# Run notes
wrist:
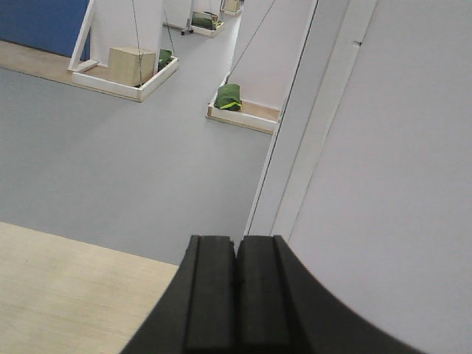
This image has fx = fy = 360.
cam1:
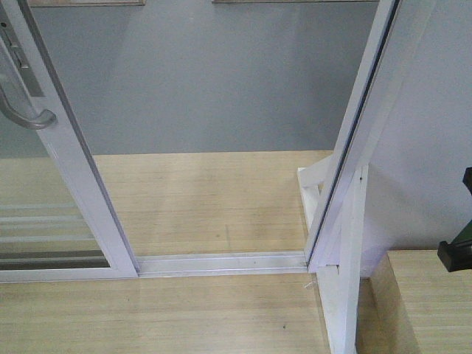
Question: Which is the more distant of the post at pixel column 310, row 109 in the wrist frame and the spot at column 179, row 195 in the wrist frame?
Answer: spot at column 179, row 195 in the wrist frame

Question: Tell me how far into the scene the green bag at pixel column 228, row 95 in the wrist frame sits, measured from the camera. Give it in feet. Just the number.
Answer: 9.0

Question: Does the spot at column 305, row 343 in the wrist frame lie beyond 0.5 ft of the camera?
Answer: no

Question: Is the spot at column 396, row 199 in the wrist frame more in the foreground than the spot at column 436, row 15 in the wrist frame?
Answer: no

